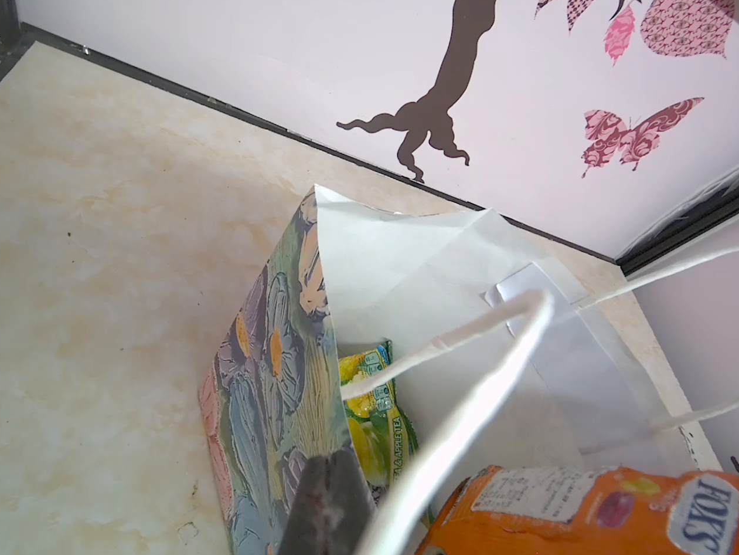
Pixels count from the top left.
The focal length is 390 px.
**Question:** Depth of the surface at (378, 148) from the viewer in centimeters? Digits only.
**Answer:** 67.2

**Question:** Report the depth value at the surface at (627, 383). In centimeters, please. Digits only.
**Answer:** 22.6

**Question:** Along the viewing direction, how far away is the surface at (13, 225) in centimeters? Digits only.
**Answer:** 32.7

**Question:** Depth ordering question: the surface at (273, 520) in front of the surface at (18, 293) relative to the camera? Reply YES or NO.
**Answer:** YES

**Question:** Find the distance between the surface at (549, 207) and the camera. In centimeters, please. Digits only.
**Answer:** 83.0

